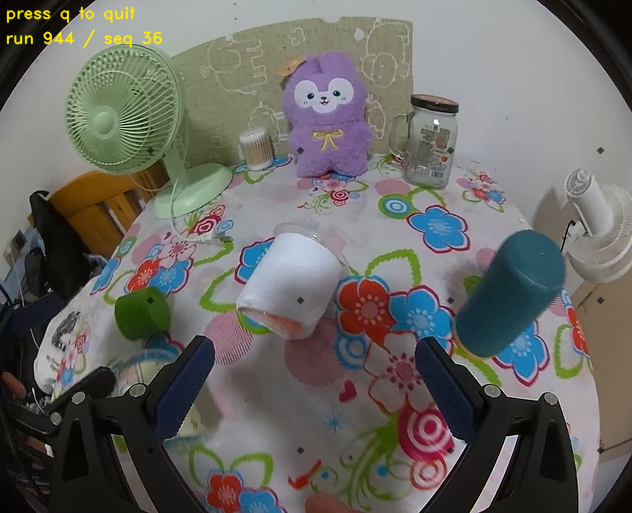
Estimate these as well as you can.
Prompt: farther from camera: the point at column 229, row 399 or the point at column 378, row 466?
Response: point at column 229, row 399

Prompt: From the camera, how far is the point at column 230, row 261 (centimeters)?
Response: 27.9

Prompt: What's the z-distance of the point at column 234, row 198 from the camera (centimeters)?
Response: 37.6

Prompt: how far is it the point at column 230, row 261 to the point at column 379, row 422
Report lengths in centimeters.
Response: 23.2

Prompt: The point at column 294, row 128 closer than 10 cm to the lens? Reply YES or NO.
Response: NO

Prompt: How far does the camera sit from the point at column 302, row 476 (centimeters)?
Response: 12.9

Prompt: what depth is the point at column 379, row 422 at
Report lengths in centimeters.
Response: 15.1

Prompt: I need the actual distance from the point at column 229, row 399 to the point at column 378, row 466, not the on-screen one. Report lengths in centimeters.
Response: 13.0

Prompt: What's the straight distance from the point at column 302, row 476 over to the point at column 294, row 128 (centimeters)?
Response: 44.0

